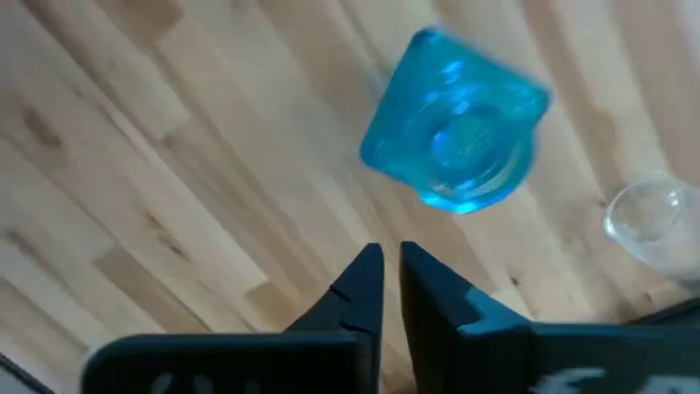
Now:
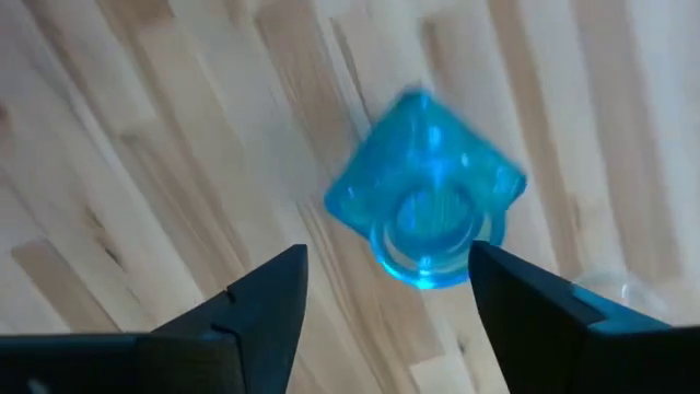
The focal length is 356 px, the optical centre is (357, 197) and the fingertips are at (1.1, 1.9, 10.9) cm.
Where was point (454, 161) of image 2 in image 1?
[474, 91]
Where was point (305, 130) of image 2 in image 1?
[325, 96]
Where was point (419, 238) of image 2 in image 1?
[456, 167]
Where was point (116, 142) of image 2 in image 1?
[160, 148]
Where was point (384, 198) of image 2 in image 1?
[415, 140]
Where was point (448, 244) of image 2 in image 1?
[484, 168]
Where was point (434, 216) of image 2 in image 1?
[466, 145]
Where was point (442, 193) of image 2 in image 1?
[468, 123]
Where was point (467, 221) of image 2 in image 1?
[497, 144]
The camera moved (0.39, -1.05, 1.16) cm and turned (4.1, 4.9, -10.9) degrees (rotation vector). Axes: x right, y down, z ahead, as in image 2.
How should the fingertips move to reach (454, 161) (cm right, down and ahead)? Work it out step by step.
Match in image 1: (474, 91)
Lens distortion: small
With the camera's turn undone = (474, 91) rotated by (-4.1, -4.9, 10.9) degrees = (454, 140)
Disparity in y = 140 - 161 = -21 px
Pixels from centre = 140 - 197 = -57 px
Depth = (focal length * move down - pixels from centre * move ahead) / disparity = (356 * (-1.05) - (-57) * 1.16) / (-21) = (-373.8 - (-66.12)) / (-21) = -307.68 / (-21) = 14.7 cm
Right of the camera = (x - centre x) * depth / focal length = (454 - 357) * 14.7 / 356 = 4.0 cm
Down from the camera = (y - centre y) * depth / focal length = (161 - 197) * 14.7 / 356 = -1.5 cm
Offset = (right, down, depth) - fingertips = (4.0, -1.5, 14.7) - (1.1, 1.9, 10.9) = (2.9, -3.4, 3.8) cm
Is that point where the fingertips would close? no
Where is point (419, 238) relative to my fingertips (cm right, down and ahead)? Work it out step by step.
Match in image 1: (456, 167)
Lens distortion: small
With the camera's turn undone = (456, 167) rotated by (-4.1, -4.9, 10.9) degrees = (425, 209)
Disparity in y = 209 - 238 = -29 px
Pixels from centre = 209 - 197 = 12 px
Depth = (focal length * move down - pixels from centre * move ahead) / disparity = (356 * (-1.05) - 12 * 1.16) / (-29) = (-373.8 - 13.92) / (-29) = -387.72 / (-29) = 13.4 cm
Right of the camera = (x - centre x) * depth / focal length = (419 - 357) * 13.4 / 356 = 2.3 cm
Down from the camera = (y - centre y) * depth / focal length = (238 - 197) * 13.4 / 356 = 1.5 cm
Offset = (right, down, depth) - fingertips = (2.3, 1.5, 13.4) - (1.1, 1.9, 10.9) = (1.2, -0.4, 2.5) cm
Is that point where the fingertips would close? no
